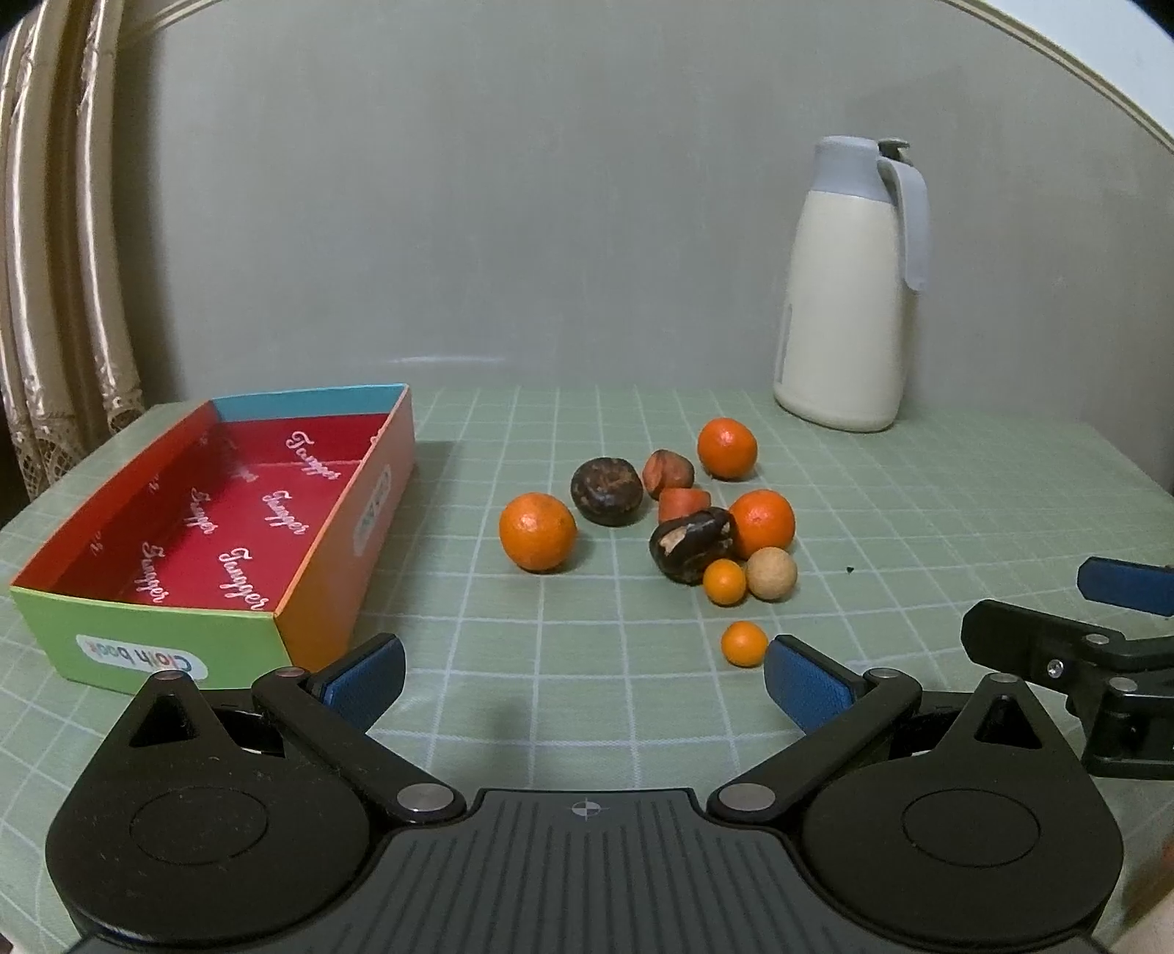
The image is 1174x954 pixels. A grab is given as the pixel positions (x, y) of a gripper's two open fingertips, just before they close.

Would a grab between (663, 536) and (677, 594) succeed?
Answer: Yes

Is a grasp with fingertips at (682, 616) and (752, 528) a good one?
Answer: No

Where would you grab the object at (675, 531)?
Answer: [[642, 545], [805, 589]]

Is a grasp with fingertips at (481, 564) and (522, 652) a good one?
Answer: No

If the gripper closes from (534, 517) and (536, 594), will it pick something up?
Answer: Yes

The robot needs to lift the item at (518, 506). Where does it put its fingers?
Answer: [[491, 547], [579, 568]]

